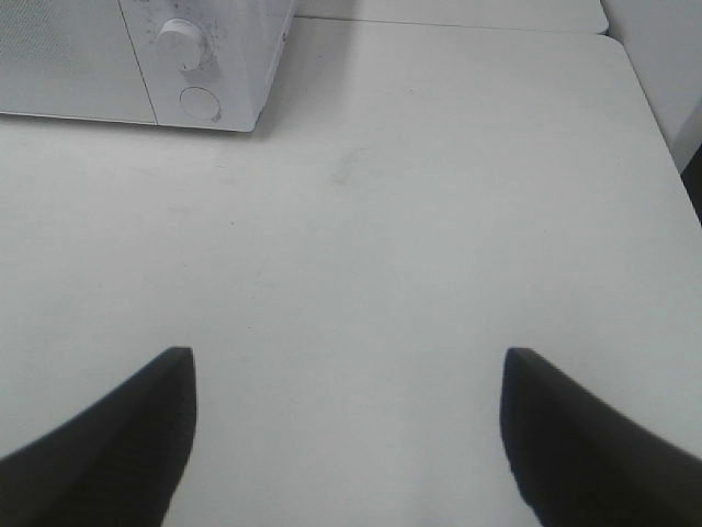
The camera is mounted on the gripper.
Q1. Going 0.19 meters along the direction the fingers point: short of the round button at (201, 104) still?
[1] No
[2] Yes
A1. 2

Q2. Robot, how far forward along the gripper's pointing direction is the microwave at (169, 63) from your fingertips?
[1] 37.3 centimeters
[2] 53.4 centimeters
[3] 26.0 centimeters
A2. 1

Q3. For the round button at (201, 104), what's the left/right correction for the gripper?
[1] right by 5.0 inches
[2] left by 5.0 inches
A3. 2

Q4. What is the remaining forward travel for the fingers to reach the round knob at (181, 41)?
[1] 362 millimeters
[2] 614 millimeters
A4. 1

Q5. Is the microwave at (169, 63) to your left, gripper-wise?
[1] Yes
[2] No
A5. 1

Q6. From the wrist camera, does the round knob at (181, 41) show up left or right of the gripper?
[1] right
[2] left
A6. 2

